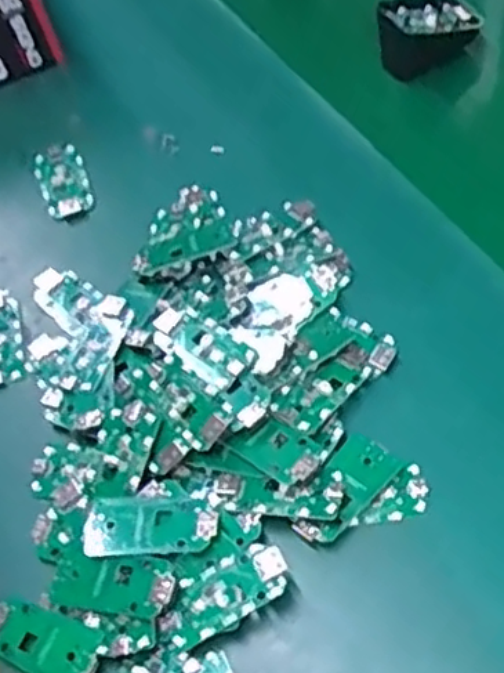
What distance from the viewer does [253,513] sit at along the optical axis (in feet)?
1.358

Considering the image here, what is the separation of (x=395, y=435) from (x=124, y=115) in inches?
12.43

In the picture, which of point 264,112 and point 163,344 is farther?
point 264,112

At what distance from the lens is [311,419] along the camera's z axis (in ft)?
1.437

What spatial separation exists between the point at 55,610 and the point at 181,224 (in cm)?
24.9

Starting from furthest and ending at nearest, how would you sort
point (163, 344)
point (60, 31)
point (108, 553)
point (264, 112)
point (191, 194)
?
point (60, 31) > point (264, 112) > point (191, 194) > point (163, 344) > point (108, 553)

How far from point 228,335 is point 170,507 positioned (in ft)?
0.349

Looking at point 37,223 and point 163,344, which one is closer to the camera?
point 163,344

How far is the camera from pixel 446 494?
41.3 centimetres

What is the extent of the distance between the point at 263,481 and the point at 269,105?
0.311 meters

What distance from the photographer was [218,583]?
393mm

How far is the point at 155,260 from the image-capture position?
52.8cm

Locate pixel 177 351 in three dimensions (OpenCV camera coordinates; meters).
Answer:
(-0.040, 0.010, 0.468)

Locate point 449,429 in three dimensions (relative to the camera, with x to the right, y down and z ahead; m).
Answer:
(0.105, 0.049, 0.433)

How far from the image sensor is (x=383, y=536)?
0.408 meters

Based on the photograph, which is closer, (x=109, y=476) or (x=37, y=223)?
(x=109, y=476)

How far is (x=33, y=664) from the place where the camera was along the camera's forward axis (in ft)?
1.292

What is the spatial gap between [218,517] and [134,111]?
0.322 metres

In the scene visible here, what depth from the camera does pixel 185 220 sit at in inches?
21.62

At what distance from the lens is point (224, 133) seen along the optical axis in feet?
1.998

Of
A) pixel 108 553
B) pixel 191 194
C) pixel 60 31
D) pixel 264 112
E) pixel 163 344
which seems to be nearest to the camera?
pixel 108 553

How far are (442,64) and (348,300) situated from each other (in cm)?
22.9

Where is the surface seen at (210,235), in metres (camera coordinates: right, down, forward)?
(-0.024, -0.059, 0.533)
